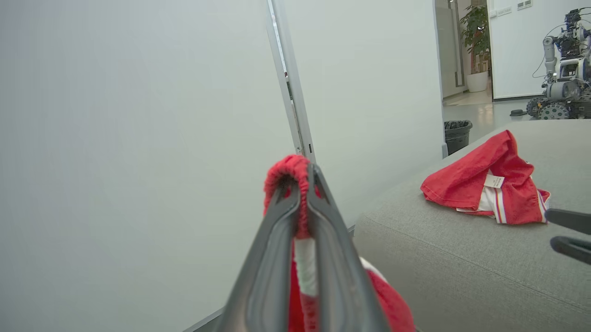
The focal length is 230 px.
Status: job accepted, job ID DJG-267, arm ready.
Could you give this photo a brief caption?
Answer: Gripper holding red fabric
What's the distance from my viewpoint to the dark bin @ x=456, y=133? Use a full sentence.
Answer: Looking through the camera, the dark bin @ x=456, y=133 is about 137.0 cm away.
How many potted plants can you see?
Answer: There is one potted plant.
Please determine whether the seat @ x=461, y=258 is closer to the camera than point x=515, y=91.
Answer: Yes
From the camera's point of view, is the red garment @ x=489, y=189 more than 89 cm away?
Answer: No
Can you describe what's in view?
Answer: A gripper holds a piece of red and white fabric beside a grey upholstered surface where another red and white cloth item lies, with a pale panel on the left and a plant and a wheeled machine in the background.
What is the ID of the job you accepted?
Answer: The job ID is DJG-267.
